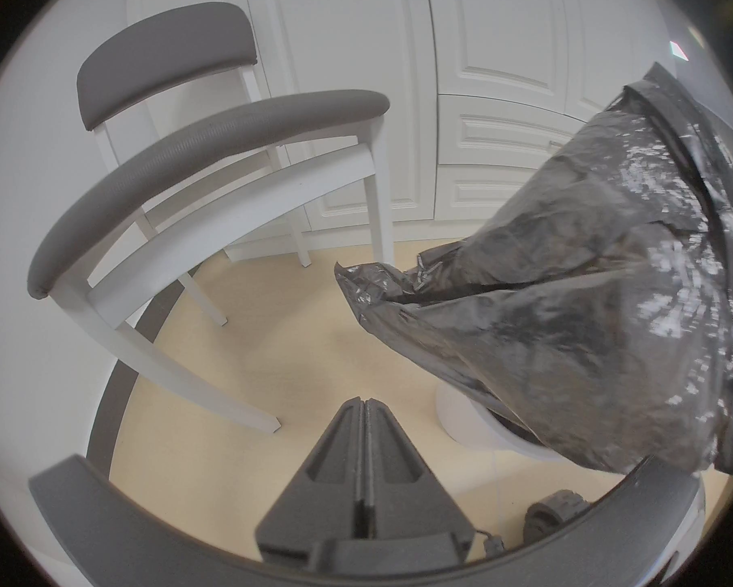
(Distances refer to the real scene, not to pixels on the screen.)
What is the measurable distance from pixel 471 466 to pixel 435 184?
674 mm

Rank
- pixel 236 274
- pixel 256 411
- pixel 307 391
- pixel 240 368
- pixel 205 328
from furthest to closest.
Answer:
1. pixel 236 274
2. pixel 205 328
3. pixel 240 368
4. pixel 307 391
5. pixel 256 411

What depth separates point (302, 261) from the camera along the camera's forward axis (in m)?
0.68

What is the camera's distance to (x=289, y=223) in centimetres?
58.2

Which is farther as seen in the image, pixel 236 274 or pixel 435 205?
pixel 236 274

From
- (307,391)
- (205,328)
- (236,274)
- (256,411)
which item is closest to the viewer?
(256,411)

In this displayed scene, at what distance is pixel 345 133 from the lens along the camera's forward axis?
215 mm

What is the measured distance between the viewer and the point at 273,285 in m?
0.64

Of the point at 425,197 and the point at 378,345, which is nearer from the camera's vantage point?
the point at 378,345

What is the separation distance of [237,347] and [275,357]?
0.434ft

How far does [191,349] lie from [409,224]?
793 mm

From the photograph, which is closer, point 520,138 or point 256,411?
point 256,411

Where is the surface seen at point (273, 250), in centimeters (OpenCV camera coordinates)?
(-34.7, -16.3, 73.9)

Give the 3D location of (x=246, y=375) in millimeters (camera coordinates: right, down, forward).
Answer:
(-288, 196, 442)

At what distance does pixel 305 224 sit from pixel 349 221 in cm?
14.5

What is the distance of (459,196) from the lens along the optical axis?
1.889 ft

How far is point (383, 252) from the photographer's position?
322 mm

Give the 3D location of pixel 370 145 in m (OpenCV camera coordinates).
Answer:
(0.005, -0.168, 0.209)

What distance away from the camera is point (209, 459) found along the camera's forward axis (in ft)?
1.00

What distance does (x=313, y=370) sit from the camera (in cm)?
43.8

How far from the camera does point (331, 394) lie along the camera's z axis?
399mm

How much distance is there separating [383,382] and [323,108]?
43.2 centimetres

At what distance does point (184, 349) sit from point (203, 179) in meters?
0.50
